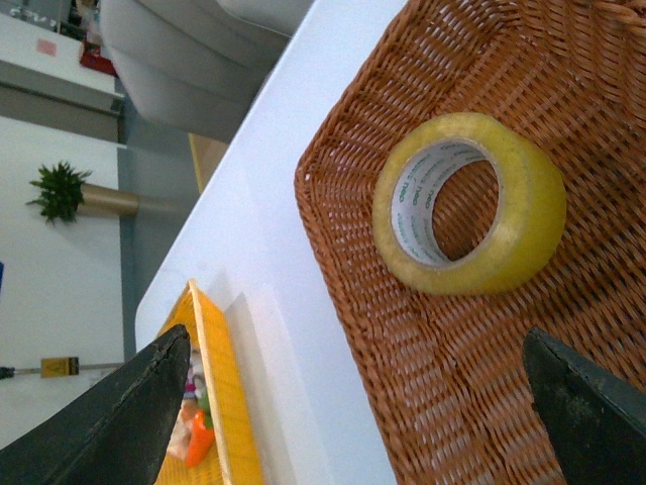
**Question:** How much more forward travel do the fingers need to be level with the tape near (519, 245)?
**Answer:** 0.107 m

**Question:** Is the tape left or right of the gripper, and by how much?
**Answer:** right by 0.095 m

